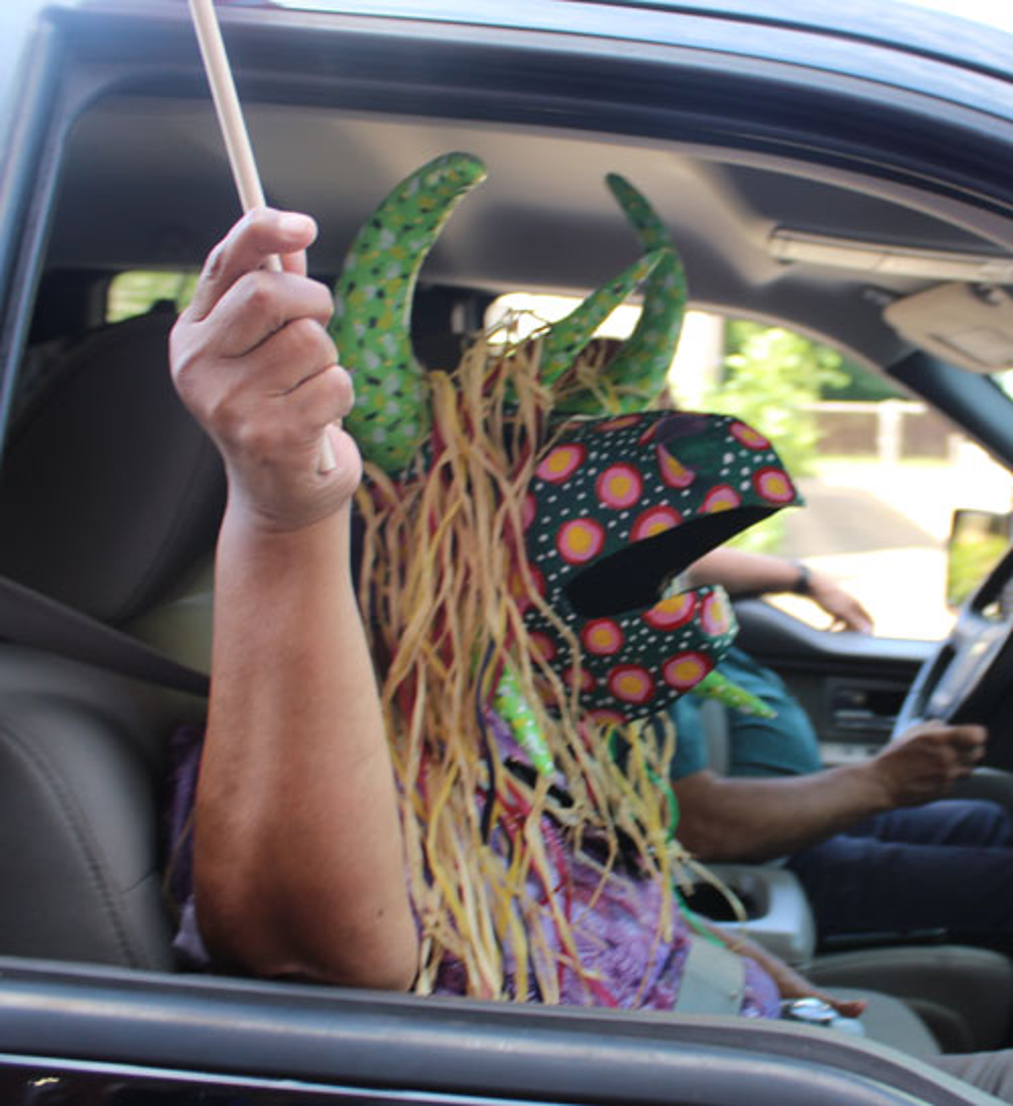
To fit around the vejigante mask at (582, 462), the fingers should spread 9 inches.
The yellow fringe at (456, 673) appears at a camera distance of 41 inches.
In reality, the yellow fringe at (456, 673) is 6 inches wide.
